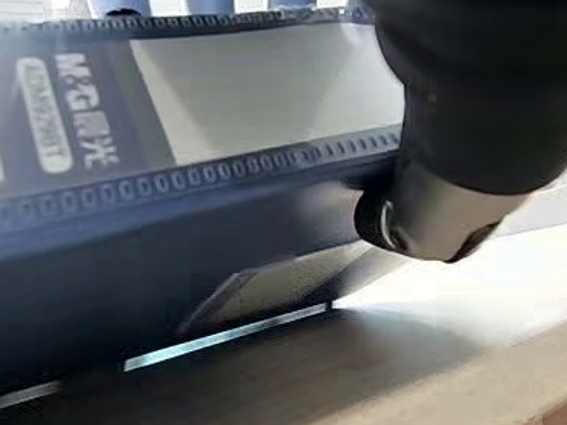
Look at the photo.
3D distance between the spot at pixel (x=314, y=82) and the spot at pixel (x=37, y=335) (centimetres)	9
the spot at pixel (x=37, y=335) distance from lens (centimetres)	12
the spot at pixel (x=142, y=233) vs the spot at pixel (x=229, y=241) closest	spot at pixel (x=142, y=233)
